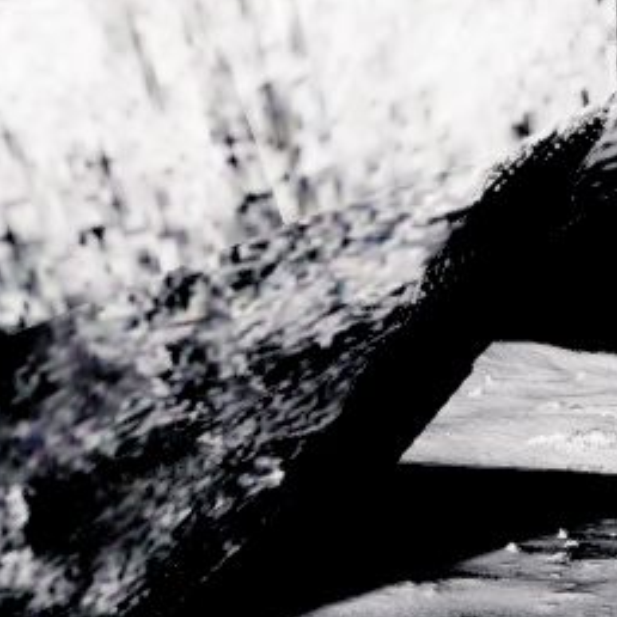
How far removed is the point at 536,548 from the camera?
3.83 m

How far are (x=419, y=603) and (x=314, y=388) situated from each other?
1352 mm

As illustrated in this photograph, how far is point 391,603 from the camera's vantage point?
2921mm

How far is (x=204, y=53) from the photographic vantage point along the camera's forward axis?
1527mm

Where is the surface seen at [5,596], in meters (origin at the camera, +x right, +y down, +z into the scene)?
(-0.78, 0.74, 1.84)

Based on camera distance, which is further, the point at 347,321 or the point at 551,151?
the point at 347,321

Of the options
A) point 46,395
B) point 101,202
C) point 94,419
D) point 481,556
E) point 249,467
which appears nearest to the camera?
point 101,202

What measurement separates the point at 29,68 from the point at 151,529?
1215 millimetres

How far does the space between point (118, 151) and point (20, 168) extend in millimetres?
189

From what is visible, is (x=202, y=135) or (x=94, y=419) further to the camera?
(x=94, y=419)

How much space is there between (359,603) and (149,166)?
2110 mm

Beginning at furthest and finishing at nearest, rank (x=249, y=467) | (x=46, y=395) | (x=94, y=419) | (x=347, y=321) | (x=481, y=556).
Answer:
(x=481, y=556)
(x=249, y=467)
(x=347, y=321)
(x=94, y=419)
(x=46, y=395)

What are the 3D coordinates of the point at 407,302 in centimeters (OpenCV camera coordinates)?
(23, 0, 188)

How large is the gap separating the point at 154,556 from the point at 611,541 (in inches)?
106

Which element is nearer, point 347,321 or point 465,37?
point 465,37

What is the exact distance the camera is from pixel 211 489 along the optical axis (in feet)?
6.91

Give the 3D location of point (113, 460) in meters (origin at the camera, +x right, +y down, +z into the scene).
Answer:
(-0.49, 0.38, 1.84)

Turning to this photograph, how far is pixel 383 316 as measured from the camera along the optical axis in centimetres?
189

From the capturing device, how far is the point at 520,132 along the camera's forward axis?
1576mm

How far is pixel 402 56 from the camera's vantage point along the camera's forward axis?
1.53 metres

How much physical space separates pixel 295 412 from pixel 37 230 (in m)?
0.85

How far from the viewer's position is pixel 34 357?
5.16 ft

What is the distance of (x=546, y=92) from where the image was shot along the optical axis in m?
1.57
